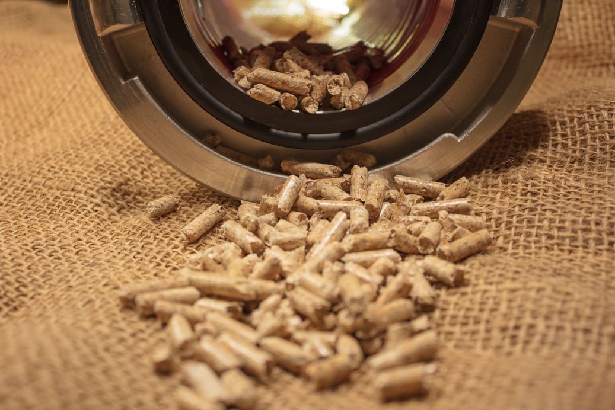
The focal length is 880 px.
spatial distance the fuel pellet located at (x=406, y=351) to the single wood pellet located at (x=164, y=295) (meters) ... 0.074
Euclidean distance the cylindrical pellet located at (x=234, y=286) to the spot at (x=108, y=302) (meters) ... 0.040
the single wood pellet located at (x=164, y=295) distance from viewpoint (meters) ... 0.263
the spot at (x=506, y=87) distance from lens (meters) ... 0.304
